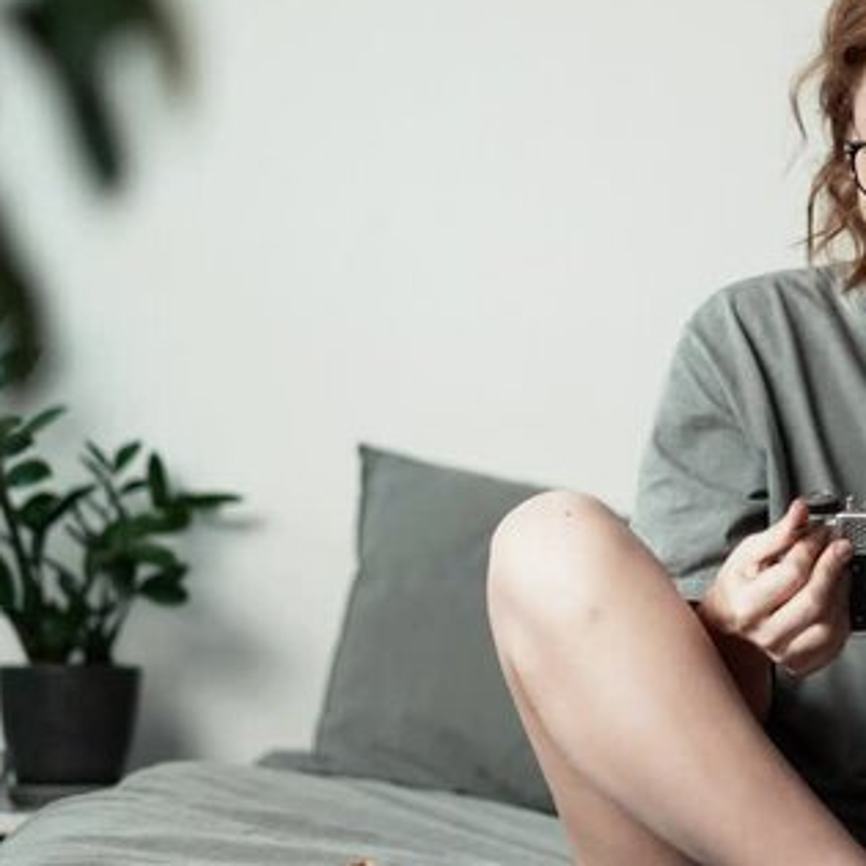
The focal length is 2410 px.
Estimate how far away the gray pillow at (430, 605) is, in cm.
249.4
